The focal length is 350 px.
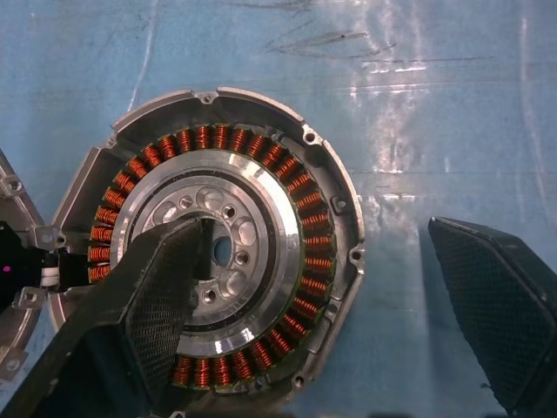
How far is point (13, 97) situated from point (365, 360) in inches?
7.49

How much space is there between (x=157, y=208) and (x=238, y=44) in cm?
7.6

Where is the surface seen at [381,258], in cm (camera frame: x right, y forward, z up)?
(3.4, 11.5, -1.6)

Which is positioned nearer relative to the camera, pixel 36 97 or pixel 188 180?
pixel 188 180

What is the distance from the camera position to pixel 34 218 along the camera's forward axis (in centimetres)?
10.5

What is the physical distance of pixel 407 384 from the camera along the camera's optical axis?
0.11 meters

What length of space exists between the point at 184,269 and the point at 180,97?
55 millimetres

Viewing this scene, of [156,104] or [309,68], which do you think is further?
[309,68]

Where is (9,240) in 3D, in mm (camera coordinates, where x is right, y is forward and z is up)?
(-75, 94, -9)

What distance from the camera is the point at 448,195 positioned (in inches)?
4.47

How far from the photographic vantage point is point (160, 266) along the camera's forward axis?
0.07 m

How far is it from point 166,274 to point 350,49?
0.10 metres

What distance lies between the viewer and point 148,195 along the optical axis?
0.361 feet

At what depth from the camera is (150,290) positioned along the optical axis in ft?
0.22

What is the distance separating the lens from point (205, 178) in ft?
0.35

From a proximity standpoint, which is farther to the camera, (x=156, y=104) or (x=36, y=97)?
(x=36, y=97)

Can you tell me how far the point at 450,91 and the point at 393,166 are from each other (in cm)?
3.3

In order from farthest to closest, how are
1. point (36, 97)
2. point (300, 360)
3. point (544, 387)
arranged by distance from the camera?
1. point (36, 97)
2. point (300, 360)
3. point (544, 387)

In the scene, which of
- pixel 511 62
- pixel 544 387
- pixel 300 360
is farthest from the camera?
pixel 511 62

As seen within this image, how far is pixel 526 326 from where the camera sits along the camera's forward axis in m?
0.06

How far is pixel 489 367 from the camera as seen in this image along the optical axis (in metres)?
0.08

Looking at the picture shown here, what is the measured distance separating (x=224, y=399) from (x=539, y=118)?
5.23 inches

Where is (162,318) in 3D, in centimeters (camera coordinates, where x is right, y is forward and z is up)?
(-2.5, 7.1, -2.3)
